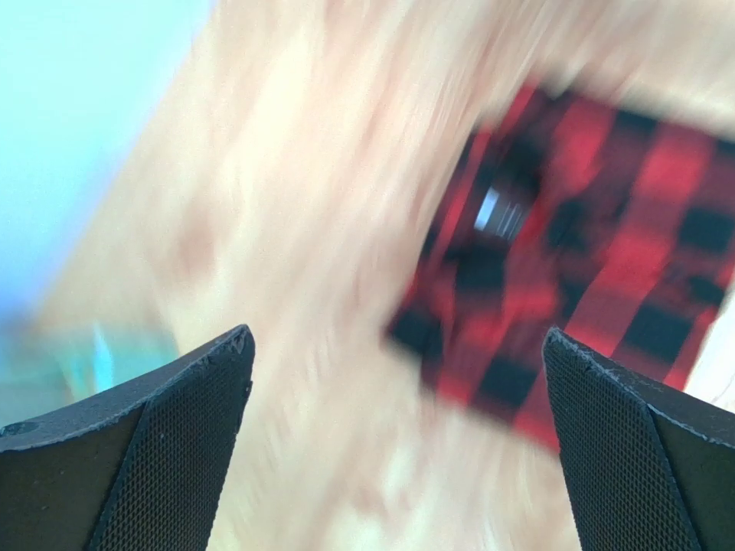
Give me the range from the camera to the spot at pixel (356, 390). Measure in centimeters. 43 cm
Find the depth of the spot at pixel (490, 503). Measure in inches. 15 in
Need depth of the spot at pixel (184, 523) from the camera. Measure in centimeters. 10 cm
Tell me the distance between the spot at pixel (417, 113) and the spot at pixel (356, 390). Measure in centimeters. 26 cm
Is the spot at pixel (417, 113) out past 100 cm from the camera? no
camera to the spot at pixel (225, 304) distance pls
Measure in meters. 0.48 m
